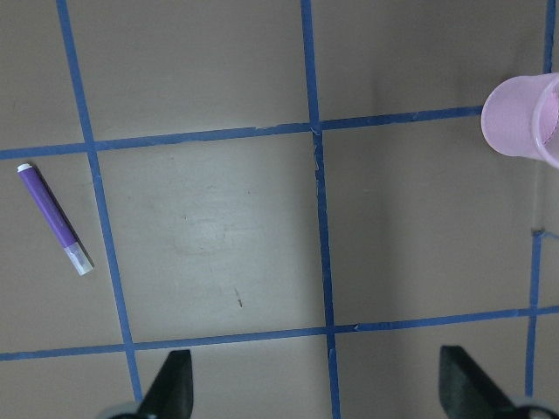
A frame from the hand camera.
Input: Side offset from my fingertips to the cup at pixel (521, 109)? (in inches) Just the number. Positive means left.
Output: -7.7
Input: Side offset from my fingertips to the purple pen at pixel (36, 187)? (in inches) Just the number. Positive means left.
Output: 10.9
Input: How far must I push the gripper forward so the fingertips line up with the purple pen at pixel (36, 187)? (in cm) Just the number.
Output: 27.5
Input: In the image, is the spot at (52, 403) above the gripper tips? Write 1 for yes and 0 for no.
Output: 0
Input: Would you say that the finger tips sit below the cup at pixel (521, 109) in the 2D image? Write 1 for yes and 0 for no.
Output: 1
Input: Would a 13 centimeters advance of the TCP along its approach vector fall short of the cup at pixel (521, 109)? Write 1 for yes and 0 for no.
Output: 1
